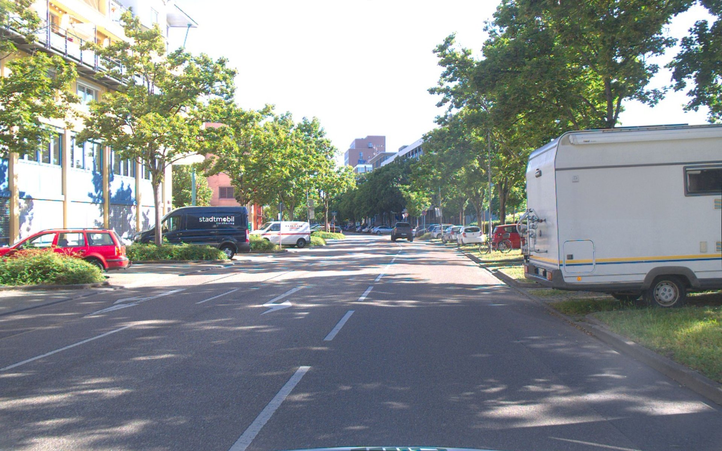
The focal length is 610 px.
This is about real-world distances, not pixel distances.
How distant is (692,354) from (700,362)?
525 mm

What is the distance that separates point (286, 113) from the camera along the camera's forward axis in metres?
53.6

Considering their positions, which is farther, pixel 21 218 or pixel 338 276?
pixel 21 218

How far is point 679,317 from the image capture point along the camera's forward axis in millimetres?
8877

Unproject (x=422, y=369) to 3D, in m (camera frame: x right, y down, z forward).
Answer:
(0.59, 1.51, 6.51)

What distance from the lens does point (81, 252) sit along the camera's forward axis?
17977 mm

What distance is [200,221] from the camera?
28484 mm

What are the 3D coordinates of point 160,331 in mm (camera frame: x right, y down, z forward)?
(-3179, 1612, 9352)

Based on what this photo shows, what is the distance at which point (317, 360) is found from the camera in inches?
271

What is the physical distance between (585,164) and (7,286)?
14.0 m

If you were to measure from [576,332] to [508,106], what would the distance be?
298 inches

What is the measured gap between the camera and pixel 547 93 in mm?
14202

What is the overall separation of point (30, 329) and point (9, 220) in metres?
19.6

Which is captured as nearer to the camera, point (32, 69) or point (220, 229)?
point (32, 69)

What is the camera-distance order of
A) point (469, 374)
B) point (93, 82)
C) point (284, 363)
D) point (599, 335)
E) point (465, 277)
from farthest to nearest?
point (93, 82) → point (465, 277) → point (599, 335) → point (284, 363) → point (469, 374)

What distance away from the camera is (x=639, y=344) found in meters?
7.51

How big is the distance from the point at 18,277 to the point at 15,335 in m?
6.96

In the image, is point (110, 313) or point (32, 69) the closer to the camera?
point (110, 313)

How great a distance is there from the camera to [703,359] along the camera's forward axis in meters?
6.52

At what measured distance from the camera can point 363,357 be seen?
709 centimetres

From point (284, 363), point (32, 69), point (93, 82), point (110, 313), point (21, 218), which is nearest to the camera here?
point (284, 363)

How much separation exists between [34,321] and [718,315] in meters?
11.5

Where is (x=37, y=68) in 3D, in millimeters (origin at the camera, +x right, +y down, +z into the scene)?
(-7891, -3489, 14523)
